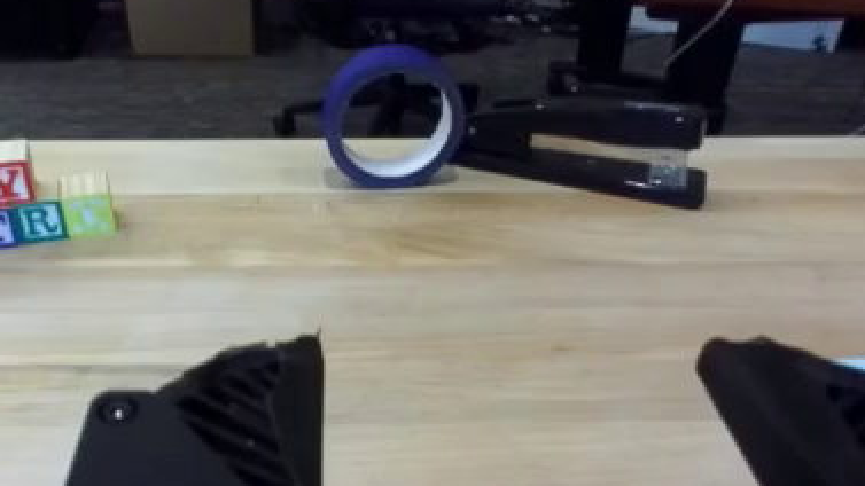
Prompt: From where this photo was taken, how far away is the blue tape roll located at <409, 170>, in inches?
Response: about 23.4 in

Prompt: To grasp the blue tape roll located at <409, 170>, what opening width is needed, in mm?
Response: about 98 mm

